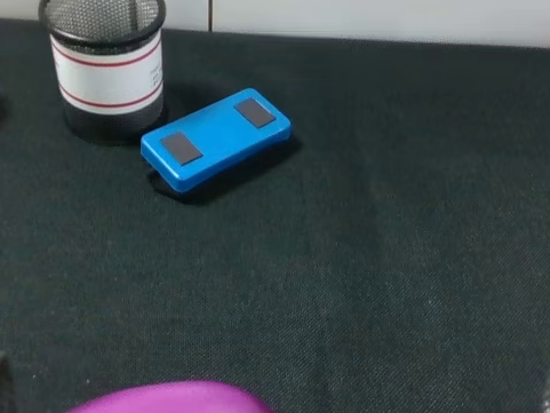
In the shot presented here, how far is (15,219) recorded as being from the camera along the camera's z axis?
19.02 inches

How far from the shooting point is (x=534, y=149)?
580mm

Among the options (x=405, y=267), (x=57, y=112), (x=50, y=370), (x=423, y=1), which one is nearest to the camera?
(x=50, y=370)

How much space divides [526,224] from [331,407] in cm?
21.7

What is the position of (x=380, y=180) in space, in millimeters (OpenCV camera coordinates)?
(81, -20, 541)

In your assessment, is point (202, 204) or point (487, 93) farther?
point (487, 93)

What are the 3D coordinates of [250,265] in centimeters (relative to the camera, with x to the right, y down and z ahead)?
(-1.6, 4.1, 47.3)

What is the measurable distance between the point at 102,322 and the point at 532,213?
32.3 centimetres

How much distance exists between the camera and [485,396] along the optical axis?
42.2 centimetres

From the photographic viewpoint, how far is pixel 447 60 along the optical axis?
2.149ft

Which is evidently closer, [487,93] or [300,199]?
[300,199]

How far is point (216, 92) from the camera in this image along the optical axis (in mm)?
595

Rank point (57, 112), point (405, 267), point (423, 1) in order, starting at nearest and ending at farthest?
1. point (405, 267)
2. point (57, 112)
3. point (423, 1)

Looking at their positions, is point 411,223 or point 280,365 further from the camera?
point 411,223

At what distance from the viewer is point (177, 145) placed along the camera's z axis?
1.680 feet

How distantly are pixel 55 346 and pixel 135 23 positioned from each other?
0.245 m

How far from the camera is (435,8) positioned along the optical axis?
655 mm

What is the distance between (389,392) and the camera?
1.370 feet

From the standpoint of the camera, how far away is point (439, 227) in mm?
513

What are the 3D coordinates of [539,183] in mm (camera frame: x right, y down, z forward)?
(206, -18, 553)

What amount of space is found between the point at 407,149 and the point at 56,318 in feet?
0.988

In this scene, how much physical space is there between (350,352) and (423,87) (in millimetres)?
287

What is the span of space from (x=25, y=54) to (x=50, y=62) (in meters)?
0.025
